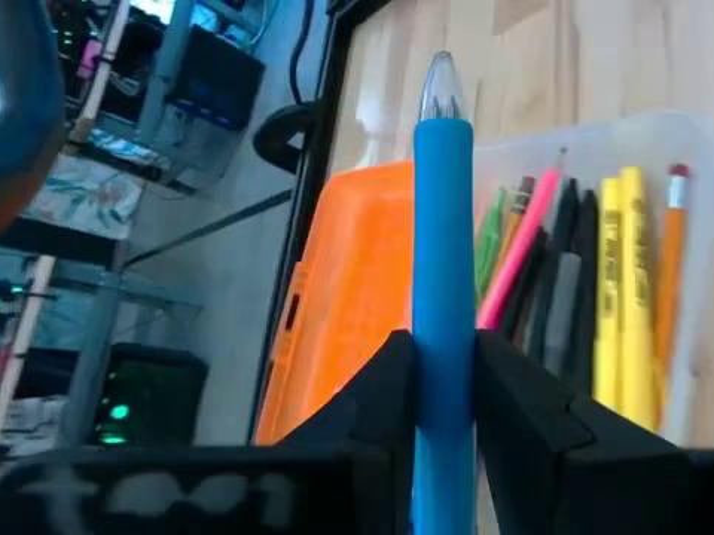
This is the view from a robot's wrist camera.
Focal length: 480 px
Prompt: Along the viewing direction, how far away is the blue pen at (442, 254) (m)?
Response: ~0.09 m

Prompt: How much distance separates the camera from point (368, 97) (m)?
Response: ~0.42 m

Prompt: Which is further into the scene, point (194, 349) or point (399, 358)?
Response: point (194, 349)

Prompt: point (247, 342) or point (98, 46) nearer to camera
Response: point (247, 342)

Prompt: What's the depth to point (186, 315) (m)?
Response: ~3.08 m

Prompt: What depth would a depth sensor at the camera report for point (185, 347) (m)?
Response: ~2.92 m

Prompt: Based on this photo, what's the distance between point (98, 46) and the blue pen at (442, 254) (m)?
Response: ~3.48 m

